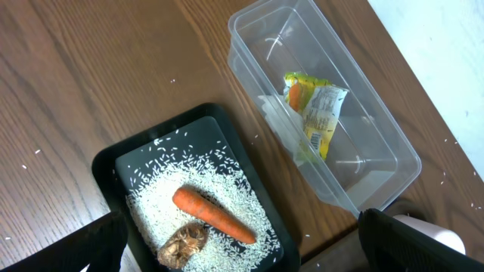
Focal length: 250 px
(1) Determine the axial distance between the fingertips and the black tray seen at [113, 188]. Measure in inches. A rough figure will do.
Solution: 8in
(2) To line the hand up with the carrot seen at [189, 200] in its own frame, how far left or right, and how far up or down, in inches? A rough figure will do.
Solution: 3in left and 6in down
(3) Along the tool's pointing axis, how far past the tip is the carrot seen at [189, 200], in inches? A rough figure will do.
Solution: 7in
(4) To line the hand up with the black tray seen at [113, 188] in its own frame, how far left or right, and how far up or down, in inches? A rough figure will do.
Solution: 7in left and 5in down
